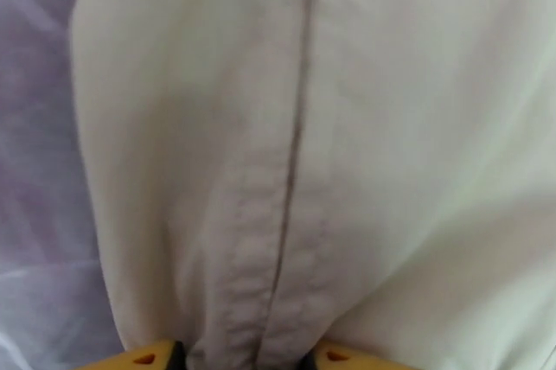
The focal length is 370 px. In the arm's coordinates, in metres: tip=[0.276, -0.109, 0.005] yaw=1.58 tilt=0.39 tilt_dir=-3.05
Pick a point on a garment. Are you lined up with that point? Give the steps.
Garment: at (293, 118)
Where the gripper would land: (249, 351)
Error right in the picture ≈ 0.009 m
Error up in the picture ≈ 0.061 m
Picture right, in the arm's axes = (cos(yaw), sin(yaw)) = (cos(1.58), sin(1.58)) = (-0.009, 1.000)
Picture up, in the arm's axes = (-sin(yaw), cos(yaw)) = (-1.000, -0.009)
Move = error right × picture right + error up × picture up = 0.009 × (-0.009, 1.000) + 0.061 × (-1.000, -0.009) = (-0.061, 0.008) m
Goal = tip + move = (0.276, -0.109) + (-0.061, 0.008) = (0.215, -0.101) m
Distance to move = √((-0.061)² + 0.008²) = 0.062 m
Lined up (within 0.02 m)? 0.062 ≥ 0.02, so no
